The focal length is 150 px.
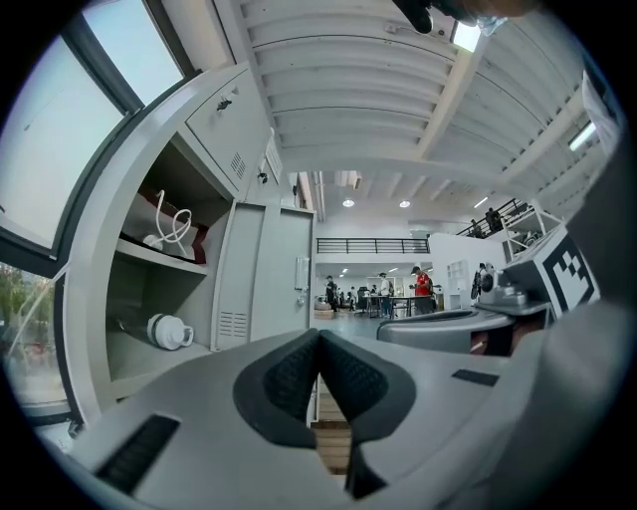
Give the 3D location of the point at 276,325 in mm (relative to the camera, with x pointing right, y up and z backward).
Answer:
(-106, -188, -359)

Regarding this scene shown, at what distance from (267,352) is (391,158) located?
211.9 centimetres

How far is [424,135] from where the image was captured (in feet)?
4.292

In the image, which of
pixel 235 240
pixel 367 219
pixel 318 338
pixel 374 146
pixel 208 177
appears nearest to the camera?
pixel 318 338

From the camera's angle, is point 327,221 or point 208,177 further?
point 327,221

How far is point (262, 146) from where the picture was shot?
533mm

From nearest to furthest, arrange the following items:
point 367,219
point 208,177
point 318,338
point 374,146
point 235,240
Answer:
1. point 318,338
2. point 208,177
3. point 235,240
4. point 374,146
5. point 367,219

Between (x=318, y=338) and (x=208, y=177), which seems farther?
(x=208, y=177)

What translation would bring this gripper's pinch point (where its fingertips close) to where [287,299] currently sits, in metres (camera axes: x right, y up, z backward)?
(-0.088, -0.072, -0.278)

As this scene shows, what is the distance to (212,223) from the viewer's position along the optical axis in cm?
40.6

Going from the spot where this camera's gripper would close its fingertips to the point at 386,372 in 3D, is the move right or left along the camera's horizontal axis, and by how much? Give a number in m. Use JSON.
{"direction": "right", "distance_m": 0.022}

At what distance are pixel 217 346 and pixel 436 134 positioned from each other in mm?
2360

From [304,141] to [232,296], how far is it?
6.529ft

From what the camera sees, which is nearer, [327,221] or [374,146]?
[374,146]

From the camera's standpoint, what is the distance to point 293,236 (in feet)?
1.442

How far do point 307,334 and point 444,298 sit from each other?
726.4 centimetres

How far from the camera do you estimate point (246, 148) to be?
0.423 metres

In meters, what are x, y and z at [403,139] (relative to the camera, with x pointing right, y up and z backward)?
(1.093, 1.429, -1.483)

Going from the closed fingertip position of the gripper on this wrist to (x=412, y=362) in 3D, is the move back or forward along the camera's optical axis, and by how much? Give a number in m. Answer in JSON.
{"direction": "back", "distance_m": 0.055}

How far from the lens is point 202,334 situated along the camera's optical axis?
31.4 centimetres

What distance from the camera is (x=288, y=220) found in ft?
1.469

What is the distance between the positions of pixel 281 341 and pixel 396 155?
85.83 inches

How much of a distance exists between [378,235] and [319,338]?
691.6 centimetres

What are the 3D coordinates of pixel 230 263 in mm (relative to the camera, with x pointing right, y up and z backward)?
(-233, -29, -370)

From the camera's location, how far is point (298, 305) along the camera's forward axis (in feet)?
1.278

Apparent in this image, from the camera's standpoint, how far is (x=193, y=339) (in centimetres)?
30.9

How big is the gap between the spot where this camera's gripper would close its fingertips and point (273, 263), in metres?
0.315
